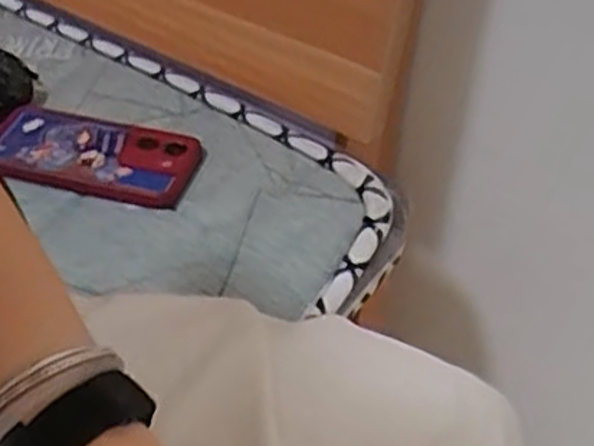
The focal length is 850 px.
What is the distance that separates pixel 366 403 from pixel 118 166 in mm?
302

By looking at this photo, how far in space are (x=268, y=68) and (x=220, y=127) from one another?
6.2 centimetres

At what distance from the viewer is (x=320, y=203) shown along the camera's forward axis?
0.634m

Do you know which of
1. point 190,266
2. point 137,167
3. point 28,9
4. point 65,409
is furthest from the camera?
point 28,9

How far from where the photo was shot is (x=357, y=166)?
67.0cm

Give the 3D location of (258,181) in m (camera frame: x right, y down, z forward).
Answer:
(-0.030, -0.030, 0.651)

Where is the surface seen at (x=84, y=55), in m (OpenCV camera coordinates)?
(-0.194, -0.152, 0.779)

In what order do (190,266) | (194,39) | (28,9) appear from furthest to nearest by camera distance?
(28,9) > (194,39) > (190,266)

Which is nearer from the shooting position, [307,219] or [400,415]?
[400,415]

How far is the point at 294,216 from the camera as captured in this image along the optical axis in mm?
624

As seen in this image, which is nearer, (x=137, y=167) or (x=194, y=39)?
(x=137, y=167)

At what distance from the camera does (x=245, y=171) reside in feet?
2.162

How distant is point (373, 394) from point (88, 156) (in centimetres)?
32.0

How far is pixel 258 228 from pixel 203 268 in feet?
0.174

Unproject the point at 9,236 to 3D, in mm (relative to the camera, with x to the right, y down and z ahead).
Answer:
(-111, 5, 322)

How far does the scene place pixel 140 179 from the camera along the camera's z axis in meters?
0.635

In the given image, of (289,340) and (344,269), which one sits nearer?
(289,340)

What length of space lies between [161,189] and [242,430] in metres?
0.267

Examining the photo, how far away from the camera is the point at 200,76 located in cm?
72.7

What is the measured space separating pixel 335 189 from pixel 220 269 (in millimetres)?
115

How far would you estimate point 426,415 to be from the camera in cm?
43.7

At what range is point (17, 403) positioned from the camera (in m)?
0.299

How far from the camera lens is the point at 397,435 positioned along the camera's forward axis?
42.5cm
